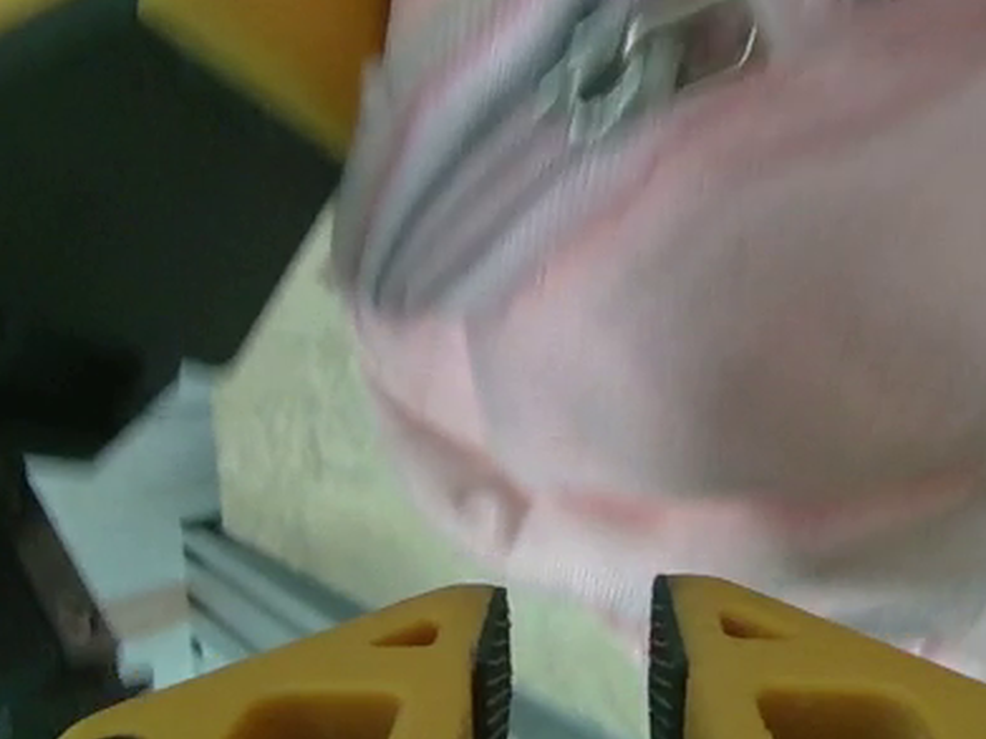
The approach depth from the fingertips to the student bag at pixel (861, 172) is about 0.9 centimeters.
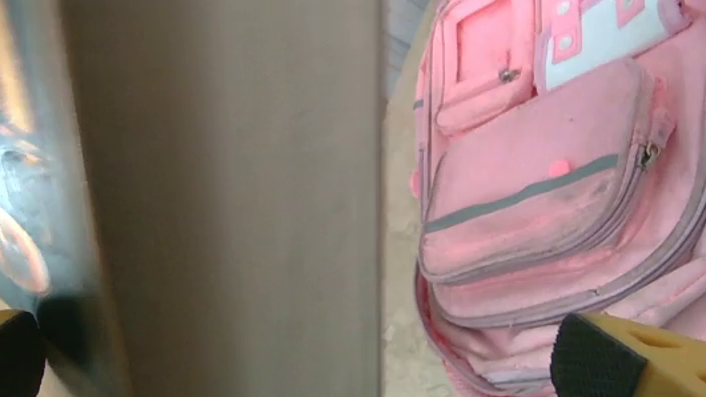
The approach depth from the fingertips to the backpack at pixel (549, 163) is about 24.5 centimeters.
